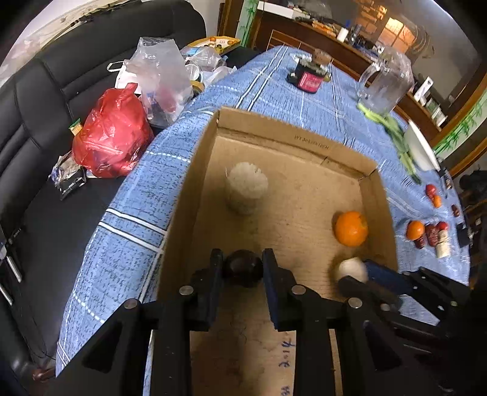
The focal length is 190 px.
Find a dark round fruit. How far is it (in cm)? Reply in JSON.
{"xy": [243, 268], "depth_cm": 11.2}
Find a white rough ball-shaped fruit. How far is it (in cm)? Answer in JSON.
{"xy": [352, 270], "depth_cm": 14.0}
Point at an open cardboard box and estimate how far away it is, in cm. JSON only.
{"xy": [274, 128], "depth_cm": 16.9}
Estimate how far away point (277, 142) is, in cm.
18.6
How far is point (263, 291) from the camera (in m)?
0.133
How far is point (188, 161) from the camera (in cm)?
16.5
